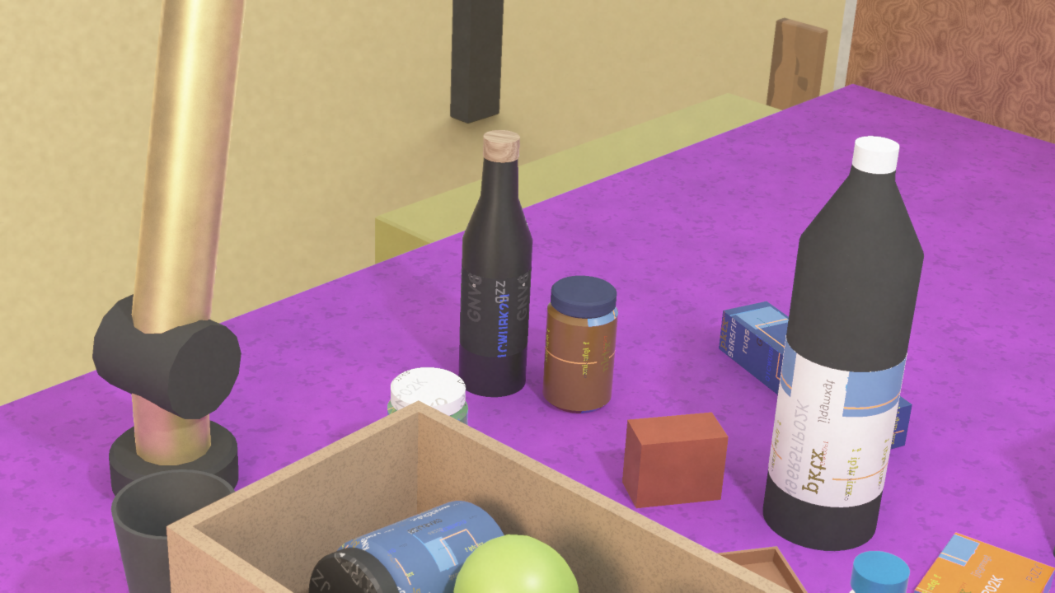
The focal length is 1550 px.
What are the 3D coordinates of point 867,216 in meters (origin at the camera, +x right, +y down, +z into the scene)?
(0.234, -0.055, 1.065)

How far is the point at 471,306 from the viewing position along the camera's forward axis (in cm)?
132.0

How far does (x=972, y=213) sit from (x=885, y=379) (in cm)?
72.5

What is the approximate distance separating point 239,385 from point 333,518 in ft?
1.35

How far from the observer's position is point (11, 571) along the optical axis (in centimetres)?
110.2

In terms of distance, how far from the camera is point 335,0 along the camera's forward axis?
17.931 ft

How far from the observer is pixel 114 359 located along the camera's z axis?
44.78 inches

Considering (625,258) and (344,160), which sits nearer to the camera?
(625,258)

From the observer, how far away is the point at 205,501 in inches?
40.42

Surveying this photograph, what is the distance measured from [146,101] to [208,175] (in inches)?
137.72

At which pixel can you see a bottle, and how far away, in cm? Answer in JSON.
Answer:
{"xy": [844, 358], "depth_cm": 109.5}

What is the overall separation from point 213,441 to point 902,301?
532 mm

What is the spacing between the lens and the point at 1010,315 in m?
1.54

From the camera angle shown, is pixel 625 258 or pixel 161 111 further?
pixel 625 258

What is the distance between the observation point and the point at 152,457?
1.17 m

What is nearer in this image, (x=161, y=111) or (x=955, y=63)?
(x=161, y=111)

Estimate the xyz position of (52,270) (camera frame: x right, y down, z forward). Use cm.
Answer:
(-106.0, -5.8, 345.2)

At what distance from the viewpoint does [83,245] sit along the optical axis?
3577 millimetres
